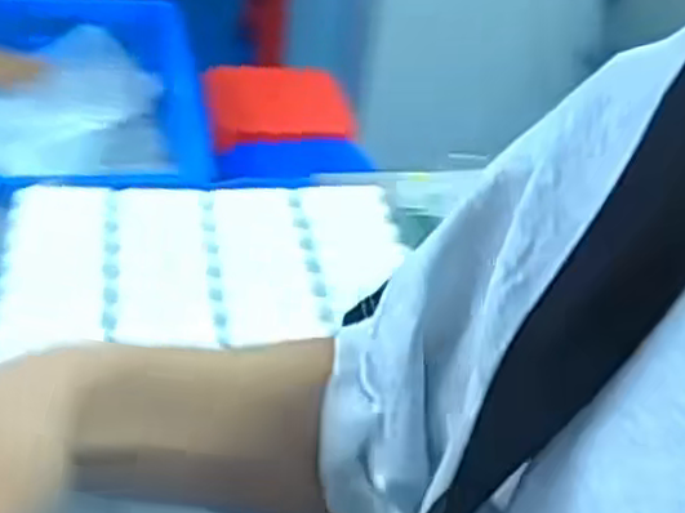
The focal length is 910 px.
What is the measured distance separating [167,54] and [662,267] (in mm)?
1724

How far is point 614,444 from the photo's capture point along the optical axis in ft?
0.77

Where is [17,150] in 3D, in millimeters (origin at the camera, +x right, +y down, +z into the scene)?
(-557, -182, 1539)

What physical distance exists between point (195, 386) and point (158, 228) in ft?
1.43

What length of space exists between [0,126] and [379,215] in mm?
951

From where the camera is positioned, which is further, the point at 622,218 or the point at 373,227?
the point at 373,227

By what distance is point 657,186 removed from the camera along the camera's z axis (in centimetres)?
22.3

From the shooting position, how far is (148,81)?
67.60 inches

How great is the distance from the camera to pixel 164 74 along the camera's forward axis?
5.810ft

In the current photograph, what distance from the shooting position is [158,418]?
1.047 ft

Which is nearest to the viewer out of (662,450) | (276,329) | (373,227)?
(662,450)

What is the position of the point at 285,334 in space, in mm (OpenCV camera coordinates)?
(-43, 58, 680)

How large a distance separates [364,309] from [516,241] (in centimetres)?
17.4

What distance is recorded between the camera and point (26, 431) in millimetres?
261

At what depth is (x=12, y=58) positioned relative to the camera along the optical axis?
67.90 inches

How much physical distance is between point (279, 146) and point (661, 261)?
1.45 m

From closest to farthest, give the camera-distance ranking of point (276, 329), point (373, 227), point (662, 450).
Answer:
point (662, 450)
point (276, 329)
point (373, 227)

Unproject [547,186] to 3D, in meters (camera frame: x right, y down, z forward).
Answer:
(0.057, -0.020, 0.258)

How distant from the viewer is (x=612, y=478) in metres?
0.23

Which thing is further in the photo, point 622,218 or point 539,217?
point 539,217

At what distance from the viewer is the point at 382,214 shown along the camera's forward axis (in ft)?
2.68

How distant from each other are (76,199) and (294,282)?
0.23 m

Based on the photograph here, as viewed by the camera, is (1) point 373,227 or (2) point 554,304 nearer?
(2) point 554,304
